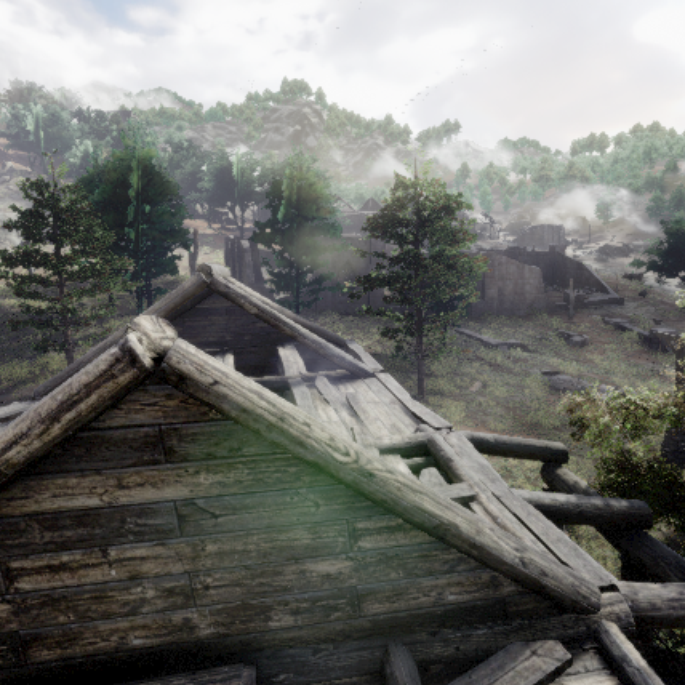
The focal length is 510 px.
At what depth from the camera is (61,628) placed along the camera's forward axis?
4622 millimetres

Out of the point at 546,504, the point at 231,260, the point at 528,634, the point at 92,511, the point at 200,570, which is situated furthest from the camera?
the point at 231,260

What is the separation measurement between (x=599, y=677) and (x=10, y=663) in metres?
5.42

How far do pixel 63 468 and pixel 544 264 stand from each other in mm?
60510

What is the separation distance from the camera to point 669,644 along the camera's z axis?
12.0 m

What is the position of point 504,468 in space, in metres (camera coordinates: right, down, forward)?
(5.58, 4.26, 18.28)

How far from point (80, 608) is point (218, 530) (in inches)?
53.3

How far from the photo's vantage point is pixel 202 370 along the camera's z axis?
4.34 m

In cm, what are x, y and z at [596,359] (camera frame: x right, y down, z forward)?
(1805, 105, 3740)

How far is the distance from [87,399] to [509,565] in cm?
431

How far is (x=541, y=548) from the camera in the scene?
22.2 feet

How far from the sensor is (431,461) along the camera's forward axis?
970cm

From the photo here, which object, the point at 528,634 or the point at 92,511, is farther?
the point at 528,634

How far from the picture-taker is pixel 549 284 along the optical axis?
55925mm

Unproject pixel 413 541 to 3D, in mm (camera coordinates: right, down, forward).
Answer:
(677, 1901, 5134)

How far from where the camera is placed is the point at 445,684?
5.11 m

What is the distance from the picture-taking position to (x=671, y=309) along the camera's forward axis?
166 feet

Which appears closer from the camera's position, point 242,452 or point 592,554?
point 242,452

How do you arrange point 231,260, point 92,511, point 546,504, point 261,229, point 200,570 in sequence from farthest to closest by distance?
point 231,260 > point 261,229 > point 546,504 > point 200,570 > point 92,511

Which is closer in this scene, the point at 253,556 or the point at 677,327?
the point at 253,556

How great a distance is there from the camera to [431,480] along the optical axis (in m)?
8.79

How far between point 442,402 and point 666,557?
1625cm

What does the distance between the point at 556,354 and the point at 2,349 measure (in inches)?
1394
